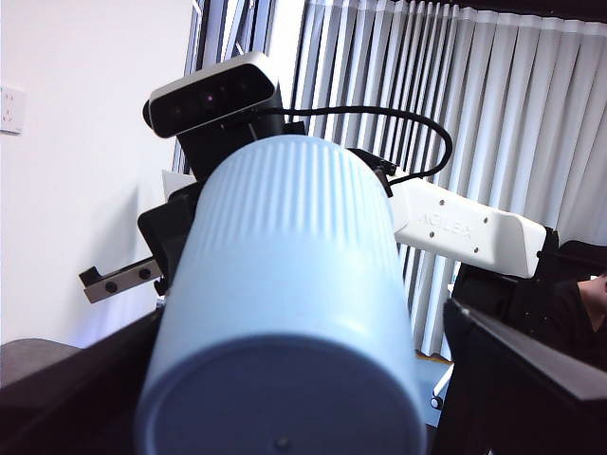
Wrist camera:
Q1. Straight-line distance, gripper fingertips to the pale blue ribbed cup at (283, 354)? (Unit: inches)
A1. About 2.1in.

